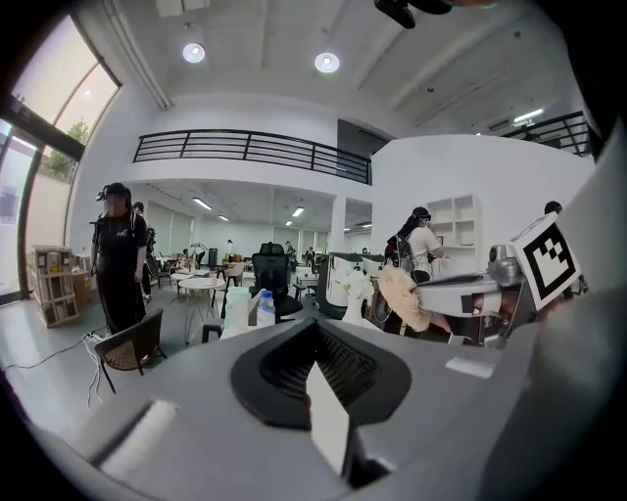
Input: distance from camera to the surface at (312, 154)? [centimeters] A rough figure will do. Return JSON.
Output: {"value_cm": 324}
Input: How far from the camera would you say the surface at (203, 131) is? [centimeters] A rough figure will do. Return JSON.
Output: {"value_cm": 236}
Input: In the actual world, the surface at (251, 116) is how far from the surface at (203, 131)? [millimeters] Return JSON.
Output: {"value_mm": 1174}
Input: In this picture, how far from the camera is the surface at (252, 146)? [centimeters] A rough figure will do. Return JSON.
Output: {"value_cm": 279}
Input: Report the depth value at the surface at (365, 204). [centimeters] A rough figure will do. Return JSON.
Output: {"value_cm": 364}
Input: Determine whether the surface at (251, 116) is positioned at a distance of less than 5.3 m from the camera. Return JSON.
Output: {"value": true}
